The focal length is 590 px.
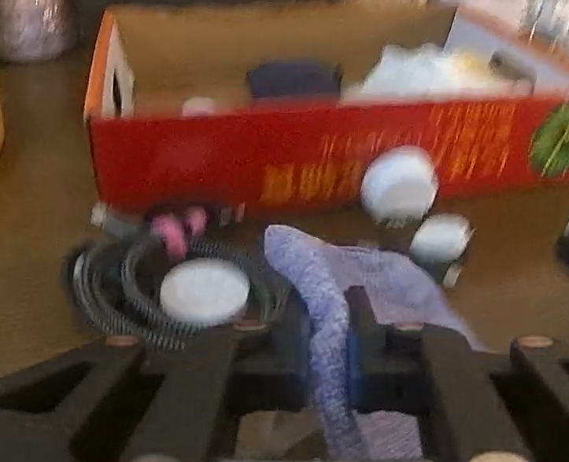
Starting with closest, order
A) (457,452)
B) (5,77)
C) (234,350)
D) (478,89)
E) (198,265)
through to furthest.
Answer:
(457,452), (234,350), (198,265), (478,89), (5,77)

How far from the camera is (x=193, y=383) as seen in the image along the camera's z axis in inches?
3.24

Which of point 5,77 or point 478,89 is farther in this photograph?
point 5,77

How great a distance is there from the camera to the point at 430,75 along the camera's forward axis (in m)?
0.354

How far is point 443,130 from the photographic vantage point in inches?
12.67

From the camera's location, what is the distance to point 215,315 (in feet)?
0.826

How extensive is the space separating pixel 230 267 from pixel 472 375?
0.669 ft

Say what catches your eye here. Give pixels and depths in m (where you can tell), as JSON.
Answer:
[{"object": "small white round lid", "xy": [205, 292], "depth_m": 0.263}, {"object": "coiled black cable", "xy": [137, 285]}]

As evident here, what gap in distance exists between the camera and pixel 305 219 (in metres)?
0.334

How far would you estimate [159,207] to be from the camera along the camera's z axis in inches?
11.93

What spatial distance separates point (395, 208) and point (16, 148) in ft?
0.913

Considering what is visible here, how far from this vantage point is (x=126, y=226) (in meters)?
0.290

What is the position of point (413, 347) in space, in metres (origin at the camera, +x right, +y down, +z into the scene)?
(0.022, 0.020, 0.098)

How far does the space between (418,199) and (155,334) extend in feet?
0.551

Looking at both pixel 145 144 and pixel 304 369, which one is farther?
pixel 145 144

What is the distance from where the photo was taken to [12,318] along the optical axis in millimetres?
257

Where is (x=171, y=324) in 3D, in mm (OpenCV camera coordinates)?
(-44, 37, 226)

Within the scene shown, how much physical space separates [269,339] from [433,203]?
24.2 centimetres
